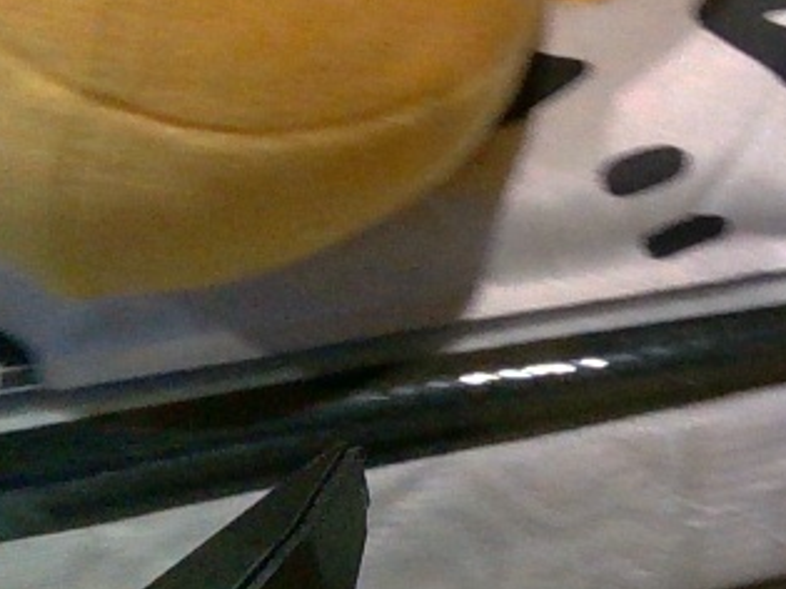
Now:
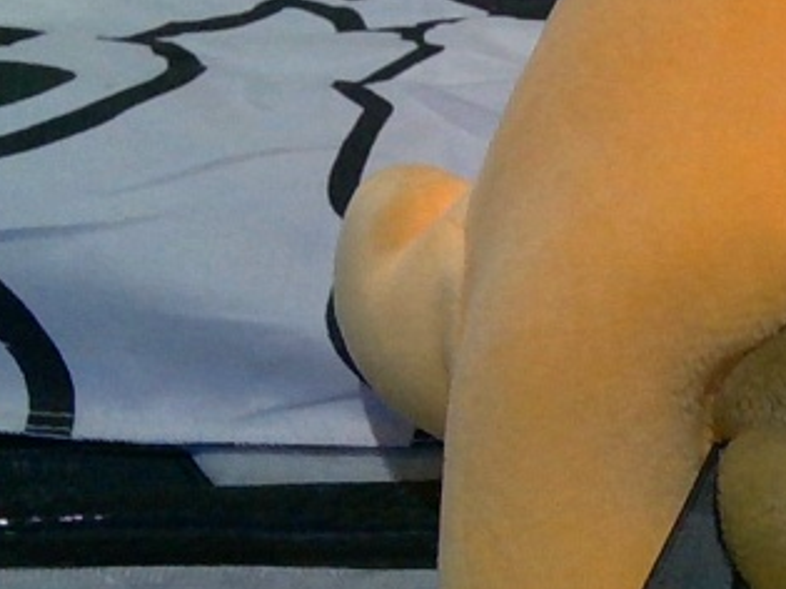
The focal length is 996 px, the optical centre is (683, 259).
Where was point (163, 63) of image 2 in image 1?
out of view
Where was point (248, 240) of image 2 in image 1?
out of view
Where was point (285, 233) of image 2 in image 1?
out of view
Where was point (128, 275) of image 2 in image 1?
out of view
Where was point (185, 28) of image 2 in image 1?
out of view
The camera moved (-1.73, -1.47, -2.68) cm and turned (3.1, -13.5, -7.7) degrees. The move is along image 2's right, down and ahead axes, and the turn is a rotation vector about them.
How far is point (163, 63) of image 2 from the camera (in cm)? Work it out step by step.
Match in image 1: out of view, so can't triangulate
Estimated depth ≈ 27.1 cm
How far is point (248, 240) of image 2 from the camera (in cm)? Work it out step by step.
Match in image 1: out of view, so can't triangulate
Estimated depth ≈ 20.1 cm
